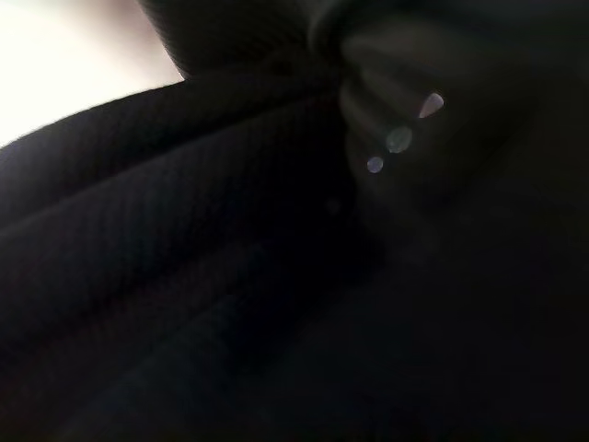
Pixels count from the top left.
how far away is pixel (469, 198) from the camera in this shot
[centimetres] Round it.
6 cm.
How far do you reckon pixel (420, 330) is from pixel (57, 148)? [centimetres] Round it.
7 cm.
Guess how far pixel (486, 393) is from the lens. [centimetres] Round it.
5 cm.
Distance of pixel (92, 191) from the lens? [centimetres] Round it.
5 cm.
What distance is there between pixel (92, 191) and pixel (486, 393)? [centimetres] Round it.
8 cm.
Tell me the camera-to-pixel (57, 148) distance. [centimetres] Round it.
5 cm.
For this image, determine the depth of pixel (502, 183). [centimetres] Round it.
6 cm.
